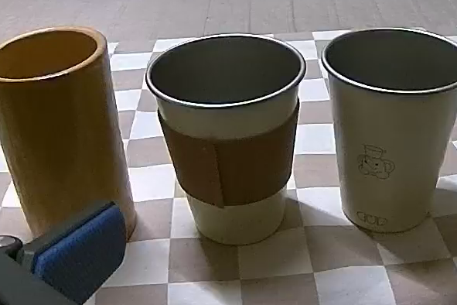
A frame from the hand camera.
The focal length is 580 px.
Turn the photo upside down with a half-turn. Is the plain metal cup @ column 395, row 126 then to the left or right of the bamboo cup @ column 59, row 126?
Left.
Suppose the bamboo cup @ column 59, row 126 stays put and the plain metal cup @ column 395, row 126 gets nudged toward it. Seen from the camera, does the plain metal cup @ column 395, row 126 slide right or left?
Left.
